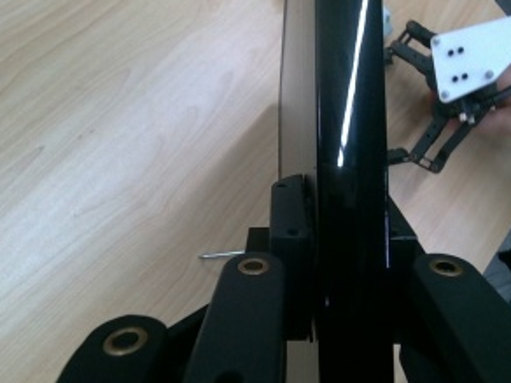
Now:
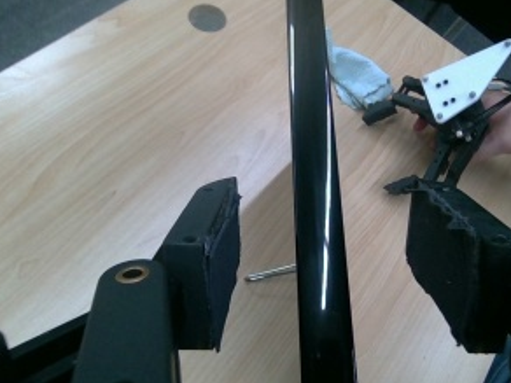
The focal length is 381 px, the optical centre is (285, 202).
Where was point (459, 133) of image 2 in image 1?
[462, 117]
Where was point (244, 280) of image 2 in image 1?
[198, 258]
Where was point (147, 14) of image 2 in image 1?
out of view
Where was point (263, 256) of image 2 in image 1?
[221, 232]
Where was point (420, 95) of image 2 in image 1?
[425, 48]
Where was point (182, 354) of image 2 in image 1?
hidden
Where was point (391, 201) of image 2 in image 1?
hidden
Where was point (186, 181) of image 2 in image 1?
[132, 136]
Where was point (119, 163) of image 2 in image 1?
[46, 109]
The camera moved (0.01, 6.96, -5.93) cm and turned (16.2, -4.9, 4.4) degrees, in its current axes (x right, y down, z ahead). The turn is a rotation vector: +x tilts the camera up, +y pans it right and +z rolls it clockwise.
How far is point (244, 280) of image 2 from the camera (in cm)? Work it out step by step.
Same point in image 1: (198, 258)
Lens distortion: small
With the camera's turn undone = (198, 258) rotated by (-16.2, 4.9, -4.4) degrees = (235, 380)
Disparity in y = 380 - 280 = 100 px
Pixels from centre = 380 - 202 = 178 px
Depth = (focal length · move down - pixels from centre · move ahead) / disparity = (381 · 6.96 - 178 · (-5.93)) / 100 = (2651.76 - (-1055.54)) / 100 = 3707.3 / 100 = 37.1 cm
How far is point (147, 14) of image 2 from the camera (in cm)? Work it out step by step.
Same point in image 1: out of view, so can't triangulate
Depth ≈ 47.7 cm
